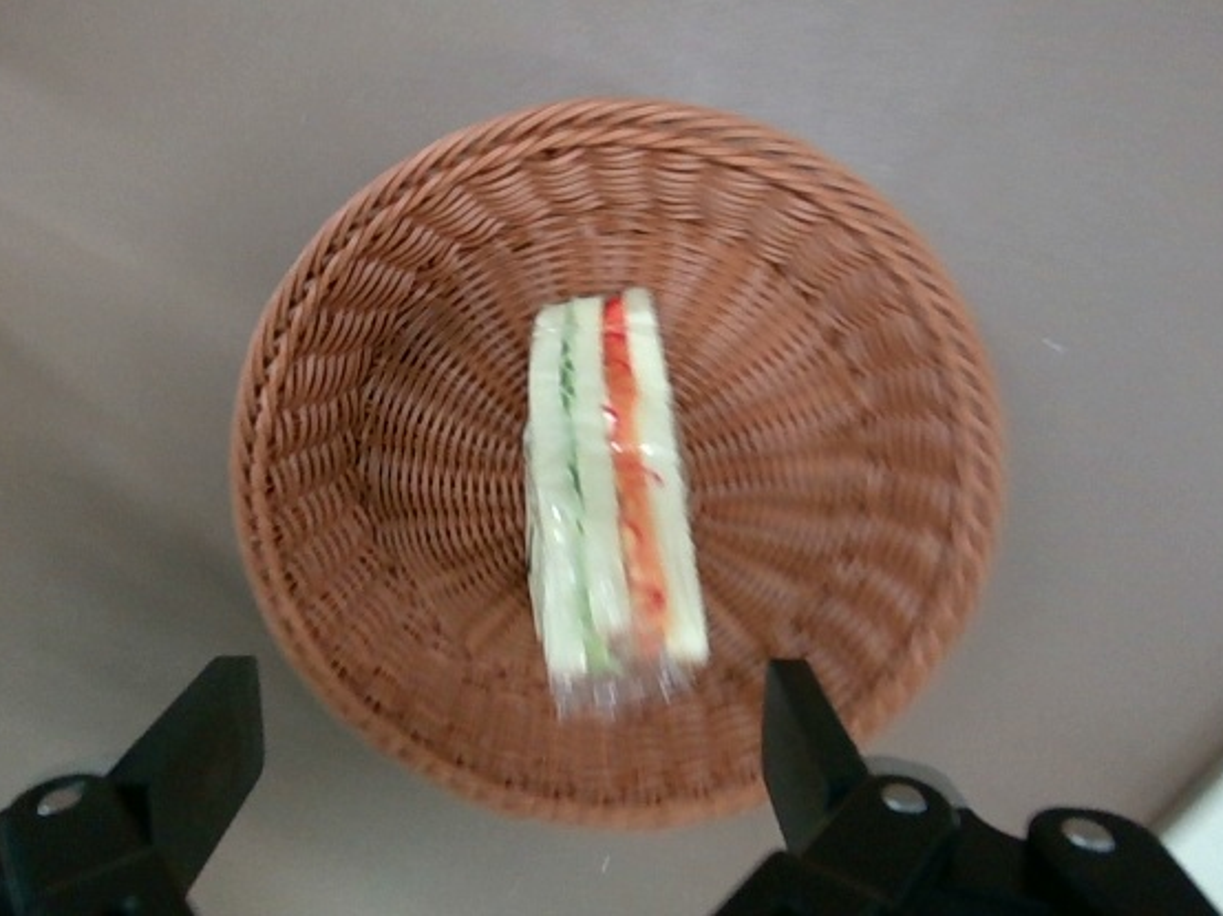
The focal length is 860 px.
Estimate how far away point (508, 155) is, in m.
0.298
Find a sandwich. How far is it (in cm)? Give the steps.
Pixel: (610, 508)
Edge pixels: (528, 512), (687, 490)
Size in the image = √((687 − 528)² + (512 − 490)²) = 161 px
Physical size ≈ 5.4 cm
Depth = focal length × physical size ÷ size in the image = 860 × 5.4 ÷ 161 = 28.8 cm
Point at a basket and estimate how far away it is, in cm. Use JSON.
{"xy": [400, 409], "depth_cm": 36.7}
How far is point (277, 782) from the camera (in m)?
0.432
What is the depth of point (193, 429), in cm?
38.8
